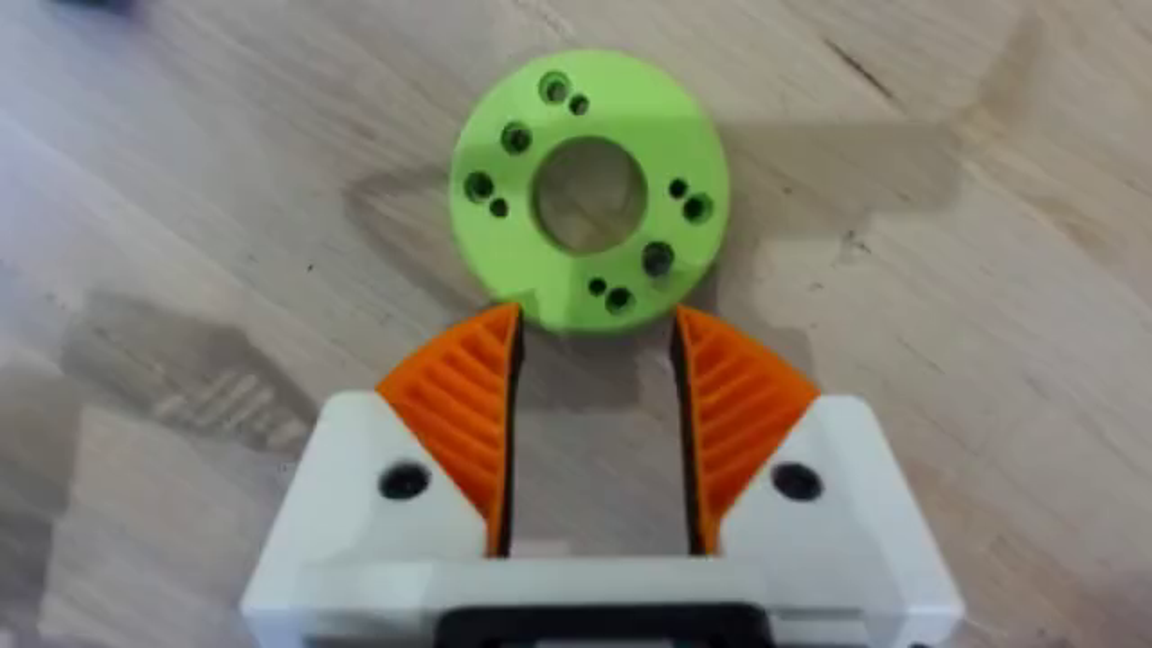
Find the true width of the green disc. Answer in inches.
The green disc is approximately 3.4 inches in width.
Work out how far the green disc is from the camera's viewpoint. Answer in inches.
From where the picture was taken, the green disc is about 8.0 inches away.
